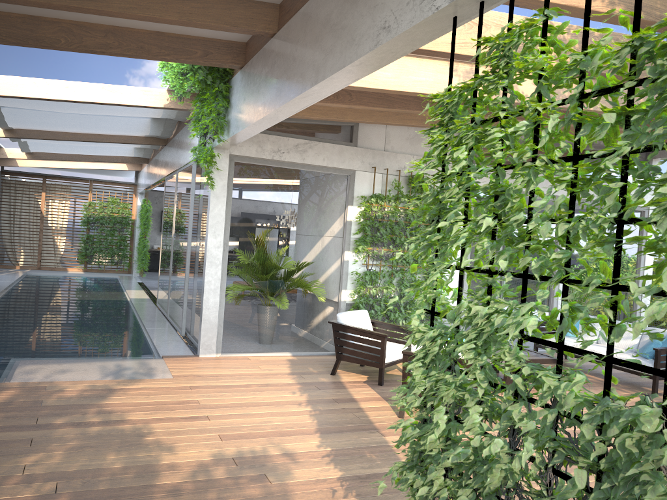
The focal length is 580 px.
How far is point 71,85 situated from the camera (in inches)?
312

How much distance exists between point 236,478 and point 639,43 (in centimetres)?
340

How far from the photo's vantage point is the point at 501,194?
2.27 metres

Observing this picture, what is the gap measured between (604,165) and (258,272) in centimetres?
640

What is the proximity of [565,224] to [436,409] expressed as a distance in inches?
38.0

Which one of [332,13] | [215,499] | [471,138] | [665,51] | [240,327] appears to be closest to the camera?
[665,51]

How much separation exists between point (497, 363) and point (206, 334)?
5.75 meters

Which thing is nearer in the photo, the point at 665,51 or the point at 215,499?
the point at 665,51

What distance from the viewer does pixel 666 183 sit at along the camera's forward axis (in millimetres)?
1651

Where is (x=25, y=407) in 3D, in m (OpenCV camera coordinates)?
(-2.66, 1.36, 4.99)

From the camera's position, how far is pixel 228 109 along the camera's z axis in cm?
668

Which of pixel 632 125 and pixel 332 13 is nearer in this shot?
pixel 632 125

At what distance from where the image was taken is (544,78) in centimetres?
217

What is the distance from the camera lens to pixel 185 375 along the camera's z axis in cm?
645

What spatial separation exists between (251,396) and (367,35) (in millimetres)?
3840

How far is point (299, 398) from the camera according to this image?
5.89 meters

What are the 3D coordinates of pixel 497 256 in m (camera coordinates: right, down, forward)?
(0.64, 0.03, 2.23)

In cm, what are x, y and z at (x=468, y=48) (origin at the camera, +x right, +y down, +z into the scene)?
(109, -162, 465)

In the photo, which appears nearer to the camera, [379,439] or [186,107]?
[379,439]

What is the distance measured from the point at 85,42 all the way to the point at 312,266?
3.96m

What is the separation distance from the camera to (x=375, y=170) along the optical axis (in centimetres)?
822

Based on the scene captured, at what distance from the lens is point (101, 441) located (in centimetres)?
432

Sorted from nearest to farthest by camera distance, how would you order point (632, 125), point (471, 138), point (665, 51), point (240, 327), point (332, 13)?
point (665, 51), point (632, 125), point (471, 138), point (332, 13), point (240, 327)
